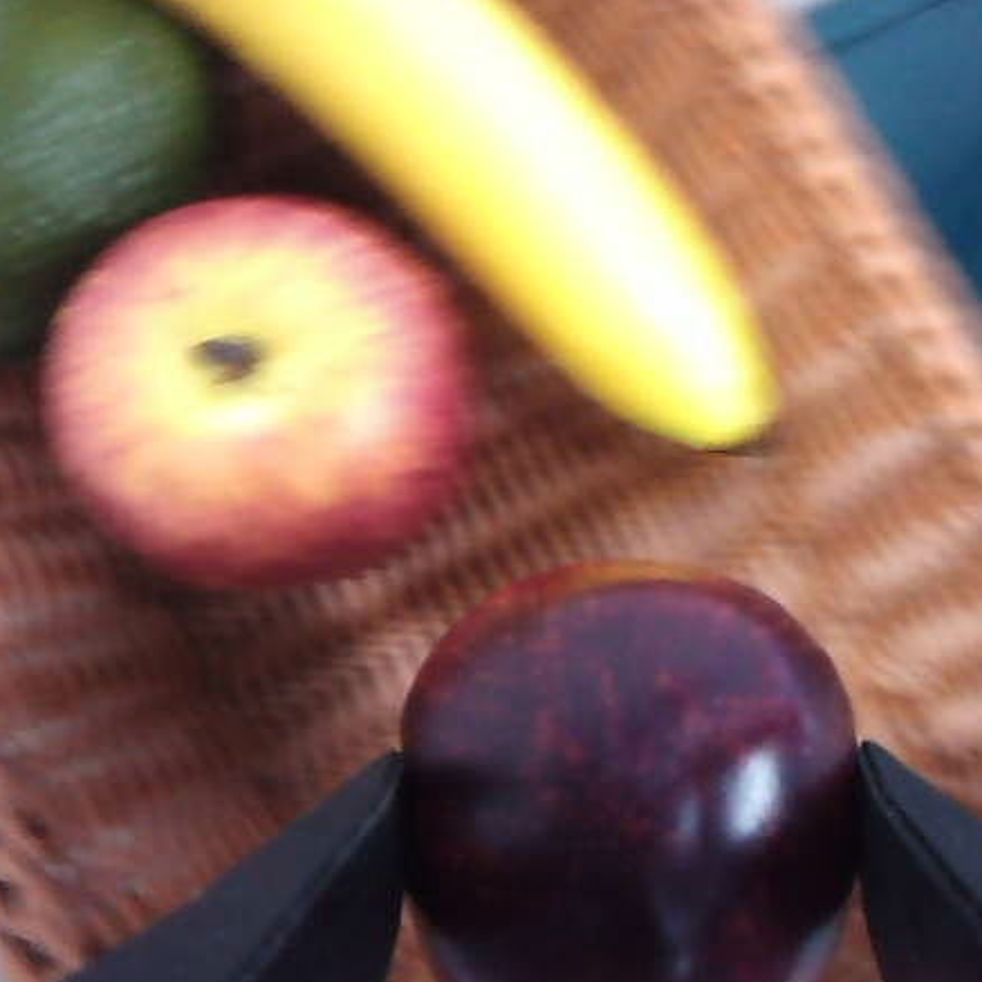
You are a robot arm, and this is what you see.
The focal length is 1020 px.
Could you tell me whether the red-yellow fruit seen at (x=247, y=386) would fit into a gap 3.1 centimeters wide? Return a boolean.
False
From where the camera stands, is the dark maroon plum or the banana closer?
The dark maroon plum
